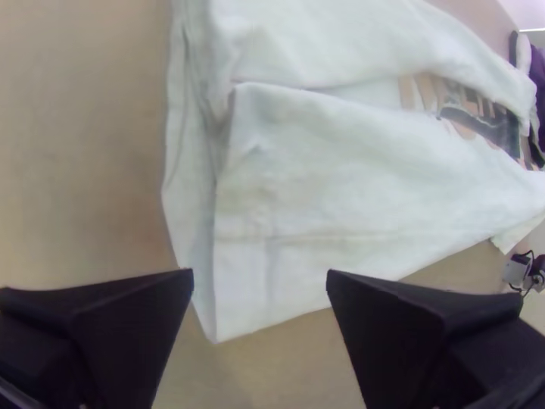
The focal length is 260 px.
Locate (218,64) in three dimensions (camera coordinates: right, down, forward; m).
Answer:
(-0.022, -0.059, 0.098)

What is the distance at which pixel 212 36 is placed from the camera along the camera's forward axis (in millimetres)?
94

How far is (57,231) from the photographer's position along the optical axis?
0.364 feet

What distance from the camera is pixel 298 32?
0.12 metres

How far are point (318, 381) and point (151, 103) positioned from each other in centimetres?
27.1

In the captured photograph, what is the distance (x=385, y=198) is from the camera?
17.2 cm

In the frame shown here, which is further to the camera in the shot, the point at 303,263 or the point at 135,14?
the point at 303,263

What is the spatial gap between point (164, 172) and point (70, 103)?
0.228 feet

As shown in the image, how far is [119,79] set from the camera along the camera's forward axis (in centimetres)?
11.1

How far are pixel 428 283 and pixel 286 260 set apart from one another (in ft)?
0.65

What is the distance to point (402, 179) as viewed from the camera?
0.17 m

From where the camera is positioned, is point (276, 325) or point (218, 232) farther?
point (276, 325)

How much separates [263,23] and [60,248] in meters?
0.16

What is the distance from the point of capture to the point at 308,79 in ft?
0.42

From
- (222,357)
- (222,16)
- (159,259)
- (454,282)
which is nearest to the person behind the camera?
(222,16)

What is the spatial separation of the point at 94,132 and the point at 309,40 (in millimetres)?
126

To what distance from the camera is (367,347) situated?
0.07 m

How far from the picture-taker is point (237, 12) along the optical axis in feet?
0.31

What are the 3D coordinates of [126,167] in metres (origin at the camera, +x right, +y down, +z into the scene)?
(-0.077, -0.020, 0.122)

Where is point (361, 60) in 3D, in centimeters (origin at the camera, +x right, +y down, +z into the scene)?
(5.8, -9.2, 14.2)

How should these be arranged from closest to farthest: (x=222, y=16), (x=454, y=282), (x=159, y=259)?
(x=222, y=16), (x=159, y=259), (x=454, y=282)

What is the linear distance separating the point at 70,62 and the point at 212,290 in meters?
0.16
